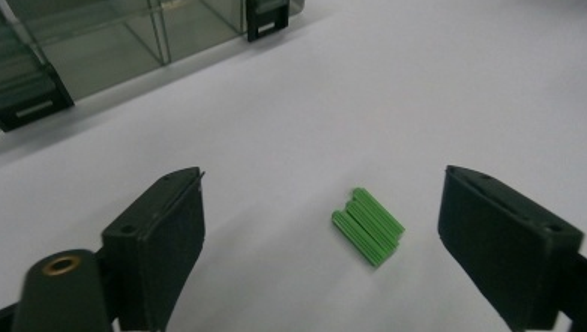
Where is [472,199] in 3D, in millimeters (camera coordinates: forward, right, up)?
(79, 43, -8)

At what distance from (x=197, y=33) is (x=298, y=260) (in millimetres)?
119

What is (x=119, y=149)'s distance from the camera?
13.4 centimetres

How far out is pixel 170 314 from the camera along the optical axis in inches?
2.92

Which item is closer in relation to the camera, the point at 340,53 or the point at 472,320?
the point at 472,320

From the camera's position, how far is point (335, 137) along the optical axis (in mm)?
157

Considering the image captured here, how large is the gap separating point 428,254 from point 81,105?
0.161m

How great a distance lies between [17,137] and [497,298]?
0.173 m

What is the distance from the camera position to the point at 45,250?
0.108 metres

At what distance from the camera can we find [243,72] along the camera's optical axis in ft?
0.562

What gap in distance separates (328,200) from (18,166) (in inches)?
4.81

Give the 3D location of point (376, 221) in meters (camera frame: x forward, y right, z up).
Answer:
(0.133, 0.033, -0.023)

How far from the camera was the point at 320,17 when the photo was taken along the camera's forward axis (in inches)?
8.32

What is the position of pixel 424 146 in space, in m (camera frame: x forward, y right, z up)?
(0.163, 0.065, 0.010)

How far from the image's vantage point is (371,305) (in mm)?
116

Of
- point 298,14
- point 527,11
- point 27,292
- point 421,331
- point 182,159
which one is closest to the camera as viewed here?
point 27,292

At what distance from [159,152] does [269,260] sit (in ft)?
0.213

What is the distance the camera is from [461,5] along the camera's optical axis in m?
0.250

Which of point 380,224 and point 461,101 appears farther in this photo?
point 461,101

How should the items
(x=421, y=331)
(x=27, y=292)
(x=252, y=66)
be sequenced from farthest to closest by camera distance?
1. (x=252, y=66)
2. (x=421, y=331)
3. (x=27, y=292)

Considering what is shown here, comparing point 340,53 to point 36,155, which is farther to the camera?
point 340,53

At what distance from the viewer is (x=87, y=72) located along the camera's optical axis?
0.447 feet

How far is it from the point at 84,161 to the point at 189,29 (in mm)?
78
